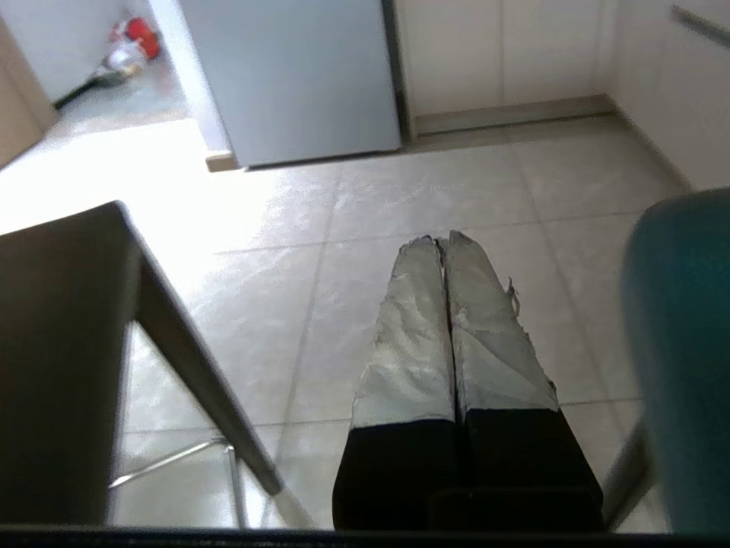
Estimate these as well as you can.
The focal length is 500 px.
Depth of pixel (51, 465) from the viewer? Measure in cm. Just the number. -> 27.4
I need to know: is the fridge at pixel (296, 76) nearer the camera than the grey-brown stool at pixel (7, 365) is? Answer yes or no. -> no
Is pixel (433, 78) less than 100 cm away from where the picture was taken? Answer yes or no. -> no
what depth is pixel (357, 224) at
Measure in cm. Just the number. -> 148.7
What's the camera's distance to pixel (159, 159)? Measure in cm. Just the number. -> 211.5
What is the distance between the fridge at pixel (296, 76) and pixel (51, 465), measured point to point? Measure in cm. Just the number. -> 163.0
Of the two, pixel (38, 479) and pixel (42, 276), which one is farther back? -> pixel (42, 276)
